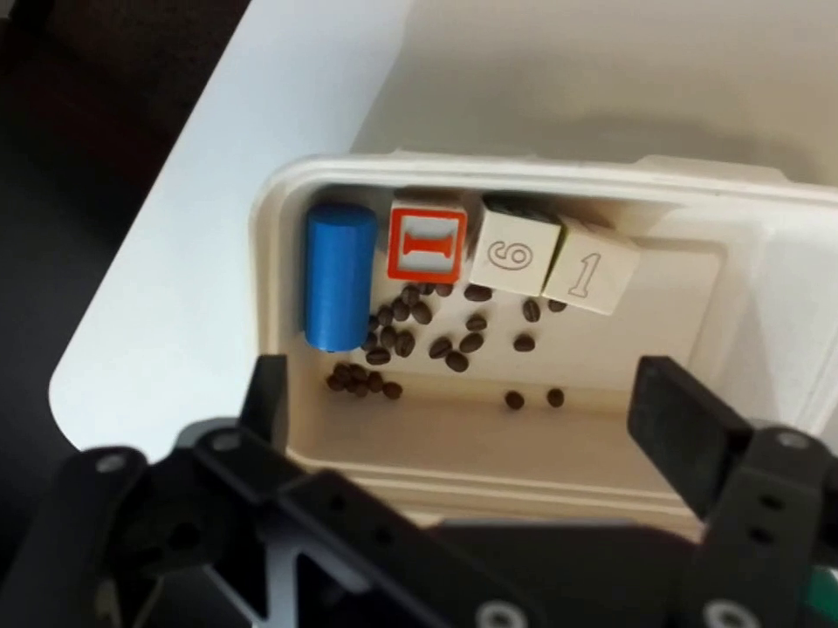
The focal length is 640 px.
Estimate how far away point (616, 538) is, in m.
0.093
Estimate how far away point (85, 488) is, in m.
0.100
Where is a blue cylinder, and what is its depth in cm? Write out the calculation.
Pixel: (342, 225)
Edge pixels: (338, 351), (342, 204)
Size in pixels = √((342 − 338)² + (351 − 204)²) = 147 px
Physical size ≈ 6.4 cm
Depth = focal length × physical size ÷ size in pixels = 640 × 6.4 ÷ 147 = 27.9 cm
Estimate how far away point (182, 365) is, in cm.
33.9
